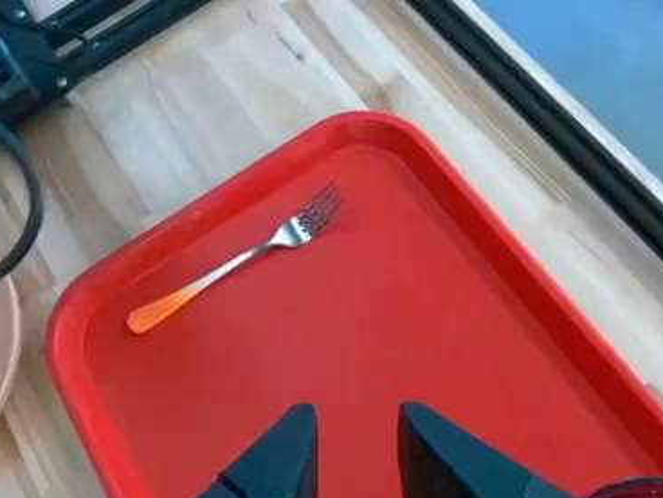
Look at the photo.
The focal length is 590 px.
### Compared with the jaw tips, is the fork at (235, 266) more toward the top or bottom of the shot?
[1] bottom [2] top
[2] top

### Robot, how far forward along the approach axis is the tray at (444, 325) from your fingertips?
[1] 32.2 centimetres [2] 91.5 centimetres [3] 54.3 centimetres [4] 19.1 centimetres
[1] 32.2 centimetres

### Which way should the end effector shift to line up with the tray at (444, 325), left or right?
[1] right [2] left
[1] right

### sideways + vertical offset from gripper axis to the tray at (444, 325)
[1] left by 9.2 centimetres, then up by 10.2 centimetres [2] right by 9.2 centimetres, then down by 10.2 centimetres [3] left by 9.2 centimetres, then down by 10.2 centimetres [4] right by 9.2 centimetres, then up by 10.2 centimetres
[2] right by 9.2 centimetres, then down by 10.2 centimetres

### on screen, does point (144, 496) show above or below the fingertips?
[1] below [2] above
[1] below

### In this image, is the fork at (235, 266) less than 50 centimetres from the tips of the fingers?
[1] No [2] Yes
[2] Yes

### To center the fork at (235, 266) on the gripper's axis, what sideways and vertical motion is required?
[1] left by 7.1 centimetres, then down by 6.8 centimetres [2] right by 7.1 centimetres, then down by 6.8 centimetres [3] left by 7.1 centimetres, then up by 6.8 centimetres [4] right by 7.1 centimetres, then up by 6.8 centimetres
[1] left by 7.1 centimetres, then down by 6.8 centimetres

